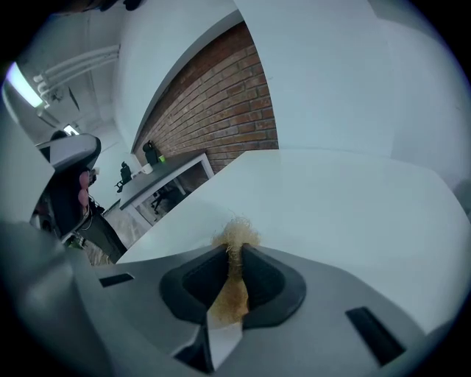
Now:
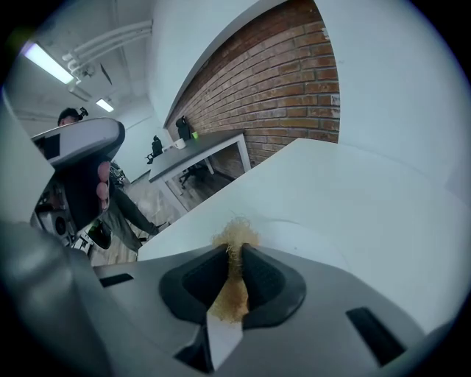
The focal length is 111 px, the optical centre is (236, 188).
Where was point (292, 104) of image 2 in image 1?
[242, 122]
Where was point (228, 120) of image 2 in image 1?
[190, 142]
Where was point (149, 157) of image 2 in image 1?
[119, 184]
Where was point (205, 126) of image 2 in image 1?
[171, 148]
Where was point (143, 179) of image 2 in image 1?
[114, 209]
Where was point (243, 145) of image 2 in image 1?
[207, 163]
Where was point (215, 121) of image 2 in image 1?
[179, 143]
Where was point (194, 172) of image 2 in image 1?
[166, 195]
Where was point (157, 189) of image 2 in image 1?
[129, 218]
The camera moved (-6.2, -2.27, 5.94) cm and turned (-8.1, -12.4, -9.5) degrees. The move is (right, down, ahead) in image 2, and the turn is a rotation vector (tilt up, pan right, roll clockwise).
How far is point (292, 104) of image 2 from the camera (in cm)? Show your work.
In image 1: (242, 122)
Lens distortion: too large to triangulate
Depth ≈ 46.5 cm
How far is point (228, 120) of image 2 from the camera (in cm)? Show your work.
In image 1: (190, 142)
Lens distortion: too large to triangulate
Depth ≈ 93.0 cm
